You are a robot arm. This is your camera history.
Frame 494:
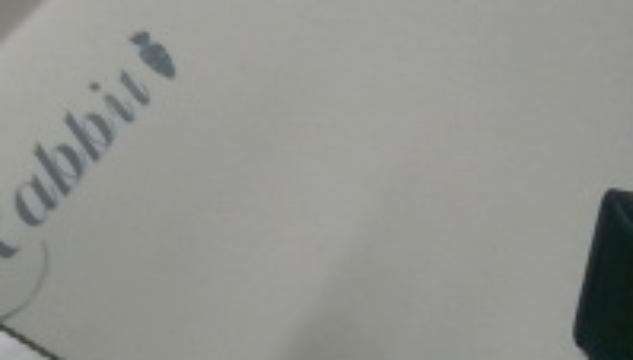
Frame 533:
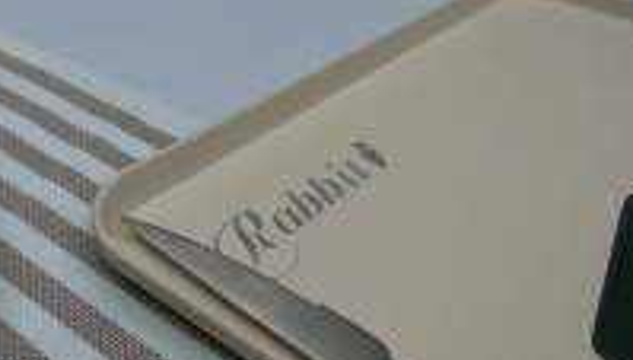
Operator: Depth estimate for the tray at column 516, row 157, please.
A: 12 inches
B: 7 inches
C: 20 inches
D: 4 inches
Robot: A
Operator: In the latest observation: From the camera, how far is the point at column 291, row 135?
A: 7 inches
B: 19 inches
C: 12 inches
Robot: C
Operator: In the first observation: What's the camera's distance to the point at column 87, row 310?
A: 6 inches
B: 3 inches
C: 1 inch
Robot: A
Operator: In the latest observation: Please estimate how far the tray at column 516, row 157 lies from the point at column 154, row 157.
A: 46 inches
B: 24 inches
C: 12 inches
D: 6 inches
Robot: D
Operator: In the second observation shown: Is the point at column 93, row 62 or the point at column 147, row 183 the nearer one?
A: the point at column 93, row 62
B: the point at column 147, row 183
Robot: B
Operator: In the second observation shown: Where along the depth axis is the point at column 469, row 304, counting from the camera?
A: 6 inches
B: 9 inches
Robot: B
